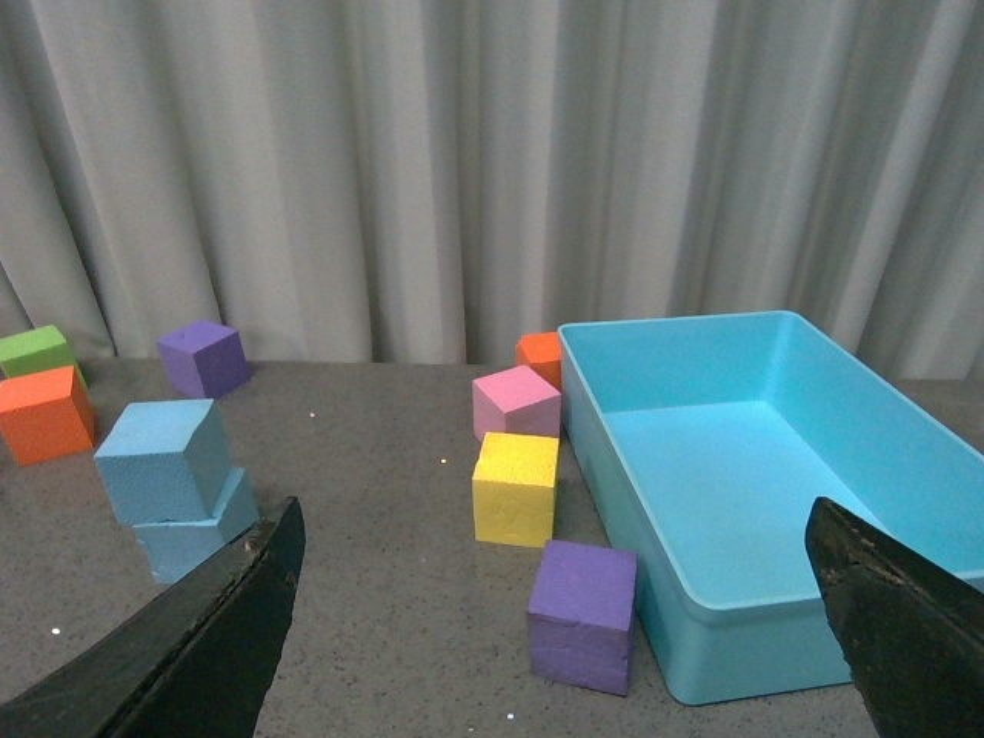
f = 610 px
[INFO] the yellow cube real width (inches): 2.4
[INFO] measured depth of the yellow cube (inches): 17.2
